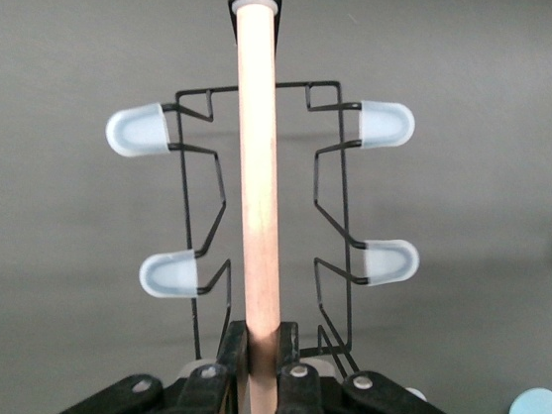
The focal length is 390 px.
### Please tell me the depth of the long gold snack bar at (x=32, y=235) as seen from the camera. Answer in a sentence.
I can't see the long gold snack bar here.

